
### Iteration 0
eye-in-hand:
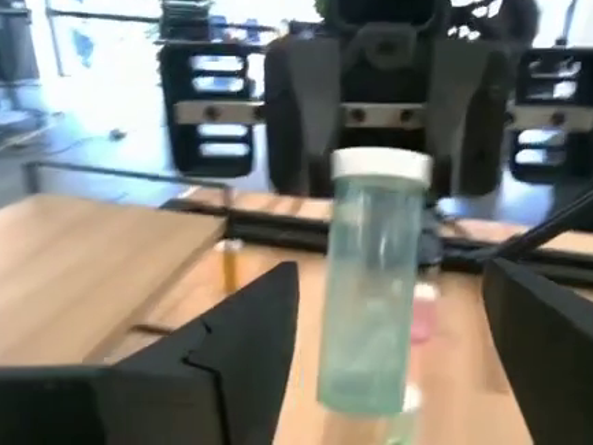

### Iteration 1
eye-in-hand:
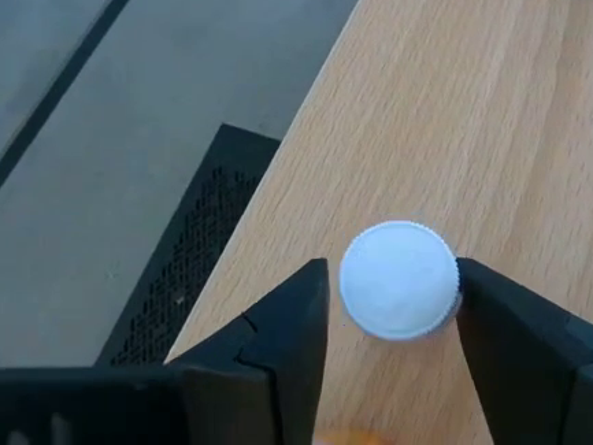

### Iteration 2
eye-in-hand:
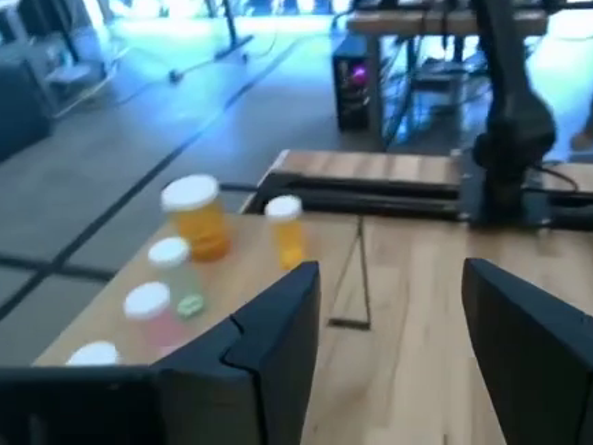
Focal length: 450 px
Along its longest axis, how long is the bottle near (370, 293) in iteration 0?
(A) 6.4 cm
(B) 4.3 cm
A

